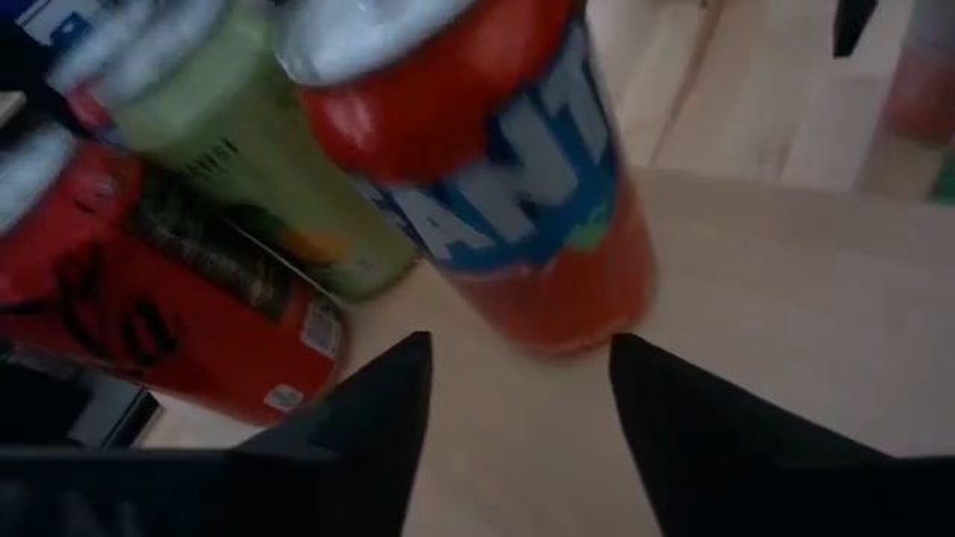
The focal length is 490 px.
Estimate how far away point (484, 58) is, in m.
0.08
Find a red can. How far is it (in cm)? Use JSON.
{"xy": [143, 293], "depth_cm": 14.0}
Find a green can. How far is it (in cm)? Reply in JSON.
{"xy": [197, 94], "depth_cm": 14.7}
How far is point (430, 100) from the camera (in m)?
0.09
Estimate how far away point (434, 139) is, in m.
0.09
